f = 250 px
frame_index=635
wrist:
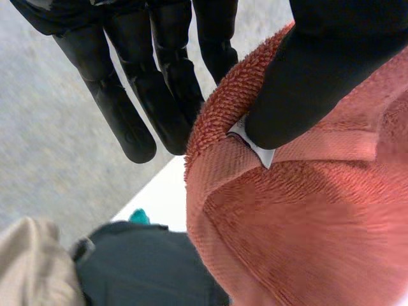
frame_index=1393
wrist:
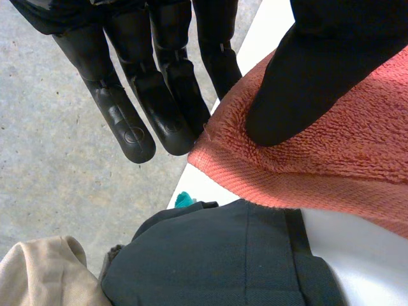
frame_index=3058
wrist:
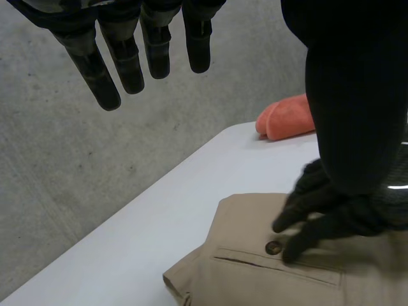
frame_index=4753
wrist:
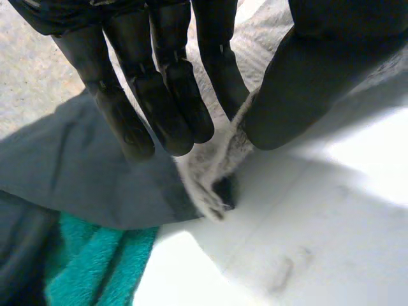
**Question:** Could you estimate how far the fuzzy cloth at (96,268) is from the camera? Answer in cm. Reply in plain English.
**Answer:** Roughly 17 cm.

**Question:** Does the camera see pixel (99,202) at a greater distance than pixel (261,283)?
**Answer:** yes

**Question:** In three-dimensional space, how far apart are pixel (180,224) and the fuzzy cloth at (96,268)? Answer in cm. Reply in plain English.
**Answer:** About 6 cm apart.

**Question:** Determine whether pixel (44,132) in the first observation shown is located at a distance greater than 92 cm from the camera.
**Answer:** no

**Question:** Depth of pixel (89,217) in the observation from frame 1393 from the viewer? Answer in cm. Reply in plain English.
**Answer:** The depth is 55 cm.

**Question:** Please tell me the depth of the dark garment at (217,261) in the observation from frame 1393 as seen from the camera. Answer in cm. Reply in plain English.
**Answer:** 17 cm or so.

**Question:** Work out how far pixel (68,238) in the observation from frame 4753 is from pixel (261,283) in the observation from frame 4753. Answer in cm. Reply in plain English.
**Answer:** approx 14 cm

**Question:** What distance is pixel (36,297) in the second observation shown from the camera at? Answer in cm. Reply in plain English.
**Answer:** Roughly 17 cm from the viewpoint.

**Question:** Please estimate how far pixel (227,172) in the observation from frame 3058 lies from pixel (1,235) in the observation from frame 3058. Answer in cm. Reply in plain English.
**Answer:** It's about 49 cm.

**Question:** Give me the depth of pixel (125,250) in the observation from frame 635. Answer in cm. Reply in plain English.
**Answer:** Estimated at 28 cm.

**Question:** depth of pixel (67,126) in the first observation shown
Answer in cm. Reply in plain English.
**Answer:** Around 59 cm.

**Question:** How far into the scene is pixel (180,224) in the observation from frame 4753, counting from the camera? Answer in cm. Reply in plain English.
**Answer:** It's roughly 18 cm from the lens.

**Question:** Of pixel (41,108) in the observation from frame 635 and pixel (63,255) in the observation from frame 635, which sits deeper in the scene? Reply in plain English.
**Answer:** Pixel (41,108) in the observation from frame 635 lies farther out.

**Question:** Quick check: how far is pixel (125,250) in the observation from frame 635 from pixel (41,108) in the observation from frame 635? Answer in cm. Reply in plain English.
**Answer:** Somewhere around 45 cm.

